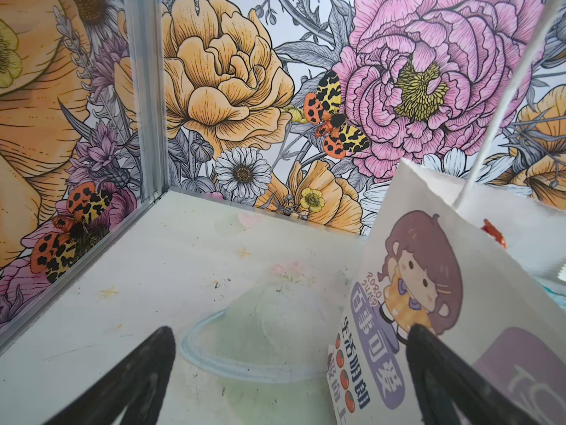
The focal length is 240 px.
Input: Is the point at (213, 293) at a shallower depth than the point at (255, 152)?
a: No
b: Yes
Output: b: Yes
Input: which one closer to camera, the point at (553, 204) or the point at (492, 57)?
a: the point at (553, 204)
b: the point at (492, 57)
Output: b: the point at (492, 57)
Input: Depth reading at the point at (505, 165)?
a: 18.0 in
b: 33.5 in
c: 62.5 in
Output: a: 18.0 in
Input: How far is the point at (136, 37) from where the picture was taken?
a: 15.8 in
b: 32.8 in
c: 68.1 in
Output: a: 15.8 in
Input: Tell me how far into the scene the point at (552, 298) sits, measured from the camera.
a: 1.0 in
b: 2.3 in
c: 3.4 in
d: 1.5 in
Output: c: 3.4 in
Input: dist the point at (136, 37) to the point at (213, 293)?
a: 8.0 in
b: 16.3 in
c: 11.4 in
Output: b: 16.3 in
